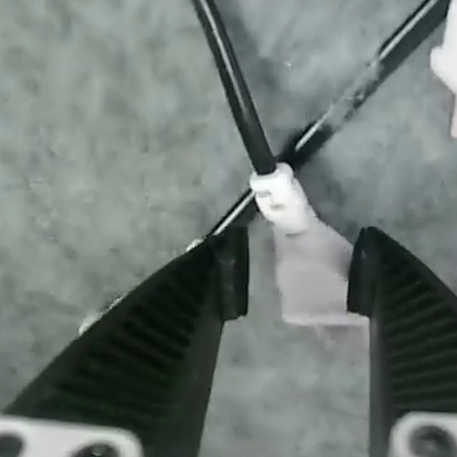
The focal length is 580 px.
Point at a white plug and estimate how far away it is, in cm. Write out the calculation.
Position in the image: (313, 285)
Opposite edges: (276, 255), (345, 238)
Apparent span = √((345 - 276)² + (255 - 238)²) = 71 px
Actual span ≈ 1.7 cm
Depth = focal length × actual span / apparent span = 580 × 1.7 / 71 = 13.9 cm
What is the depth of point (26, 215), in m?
0.136
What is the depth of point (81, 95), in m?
0.126
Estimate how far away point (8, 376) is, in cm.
15.5
